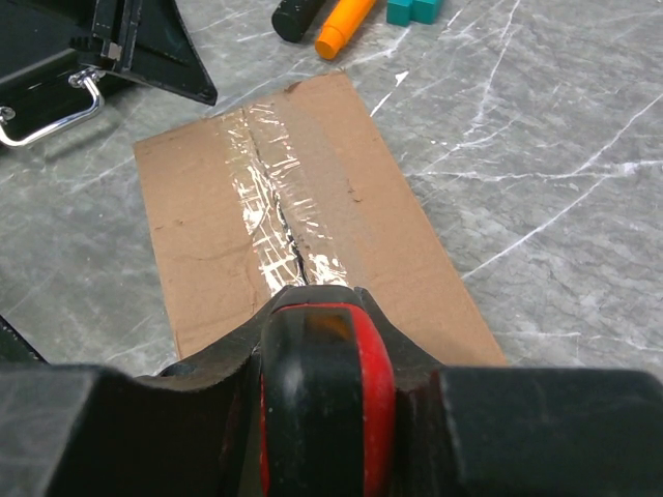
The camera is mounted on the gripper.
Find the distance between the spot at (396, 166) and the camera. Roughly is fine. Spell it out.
Two hundred sixty millimetres
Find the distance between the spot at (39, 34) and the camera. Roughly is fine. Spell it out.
Four hundred seven millimetres
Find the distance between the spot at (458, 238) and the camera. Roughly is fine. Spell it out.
Three hundred fifty-one millimetres
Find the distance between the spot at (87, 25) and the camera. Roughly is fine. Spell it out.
Two hundred fifty-six millimetres
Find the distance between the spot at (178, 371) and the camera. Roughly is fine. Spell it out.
Seventy-seven millimetres
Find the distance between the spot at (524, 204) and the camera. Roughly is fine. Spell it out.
Three hundred sixty millimetres
